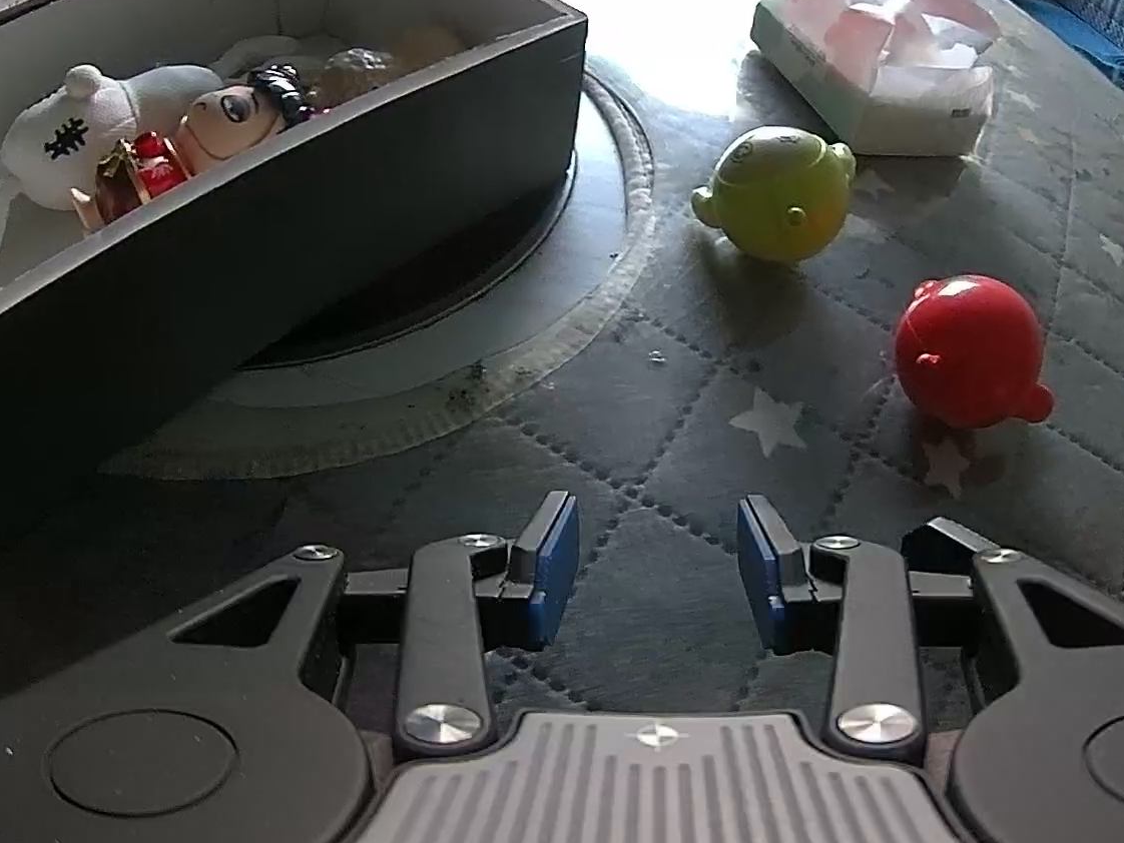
1. Seen from the camera, does reaching the red round toy located at 965,333 from its right put the hand between the yellow-green round toy located at 775,193 and the red round toy located at 965,333?
no
2. Would swinging the camera right bring the tissue box located at 870,121 closer to the middle of the image?
yes
3. To look directly at the red round toy located at 965,333, should a person sharing the camera's viewpoint turn left or right?
right
4. Does the yellow-green round toy located at 775,193 appear somewhere other than left of the photo's centre?
yes
